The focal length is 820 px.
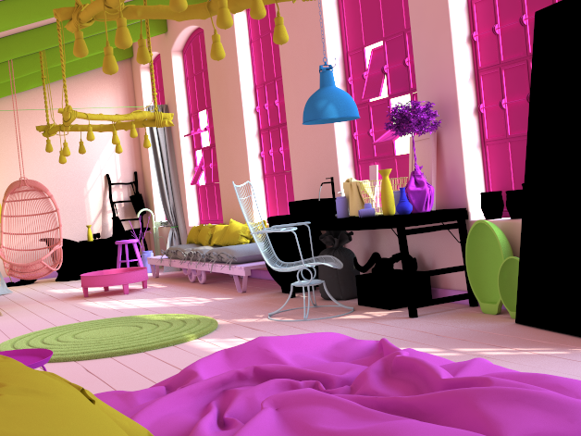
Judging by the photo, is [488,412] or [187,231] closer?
[488,412]

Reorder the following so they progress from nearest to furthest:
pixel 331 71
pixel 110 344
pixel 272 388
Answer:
1. pixel 272 388
2. pixel 110 344
3. pixel 331 71

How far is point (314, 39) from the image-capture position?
8868 mm

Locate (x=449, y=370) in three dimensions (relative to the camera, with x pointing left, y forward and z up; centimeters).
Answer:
(-57, 302, -55)

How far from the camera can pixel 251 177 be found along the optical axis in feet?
35.4

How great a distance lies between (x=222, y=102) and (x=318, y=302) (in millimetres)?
4305

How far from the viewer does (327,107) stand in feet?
23.7

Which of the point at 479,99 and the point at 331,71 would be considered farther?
the point at 331,71

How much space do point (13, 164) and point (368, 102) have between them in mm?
7955

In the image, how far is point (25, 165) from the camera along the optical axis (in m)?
14.1

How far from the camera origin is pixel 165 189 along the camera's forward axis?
43.5 ft

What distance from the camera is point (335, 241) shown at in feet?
26.3

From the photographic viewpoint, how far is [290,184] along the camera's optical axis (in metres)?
10.2

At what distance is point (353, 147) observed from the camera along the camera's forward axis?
28.7 feet

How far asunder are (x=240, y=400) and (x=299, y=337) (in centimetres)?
80

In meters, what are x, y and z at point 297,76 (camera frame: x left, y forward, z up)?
(-0.08, 9.30, 1.60)

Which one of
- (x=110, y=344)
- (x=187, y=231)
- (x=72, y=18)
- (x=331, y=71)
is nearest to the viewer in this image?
(x=72, y=18)

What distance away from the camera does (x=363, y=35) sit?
8407 mm

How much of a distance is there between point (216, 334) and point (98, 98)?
9164 mm

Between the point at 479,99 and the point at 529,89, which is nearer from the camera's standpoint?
the point at 529,89

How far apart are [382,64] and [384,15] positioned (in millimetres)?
473

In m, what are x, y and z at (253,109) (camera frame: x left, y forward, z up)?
(0.50, 10.82, 1.43)

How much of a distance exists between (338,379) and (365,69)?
5.87 meters
